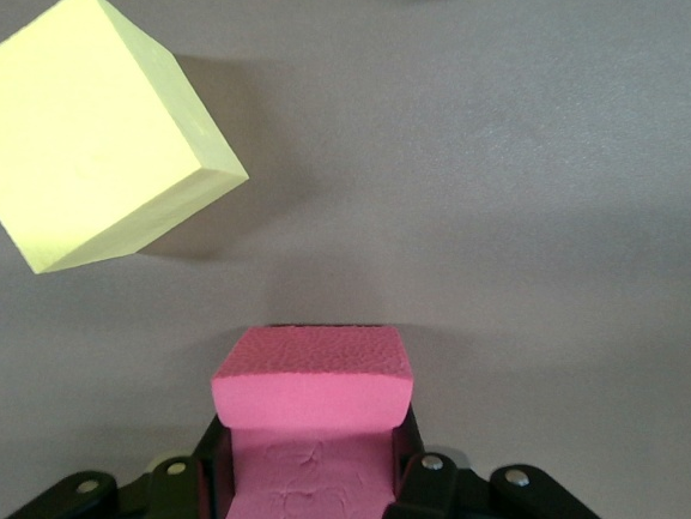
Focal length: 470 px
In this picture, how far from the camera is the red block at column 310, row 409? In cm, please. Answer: 13.2 cm.
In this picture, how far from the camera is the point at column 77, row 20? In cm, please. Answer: 12.7 cm.
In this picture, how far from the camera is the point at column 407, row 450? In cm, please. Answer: 12.6 cm.
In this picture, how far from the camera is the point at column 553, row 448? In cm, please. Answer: 20.4 cm.
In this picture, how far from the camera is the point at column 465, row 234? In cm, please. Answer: 19.4 cm.
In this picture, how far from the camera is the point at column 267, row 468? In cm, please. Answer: 13.4 cm.
